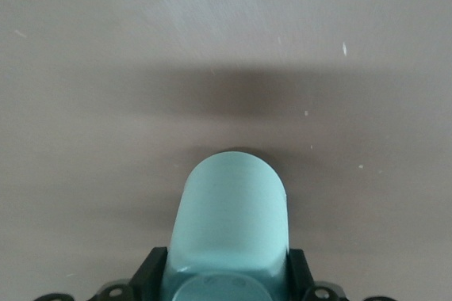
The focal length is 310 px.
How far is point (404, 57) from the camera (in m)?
0.187
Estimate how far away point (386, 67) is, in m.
0.189
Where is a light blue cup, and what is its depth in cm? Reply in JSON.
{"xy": [224, 282], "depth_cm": 12.0}
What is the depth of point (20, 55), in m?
0.187
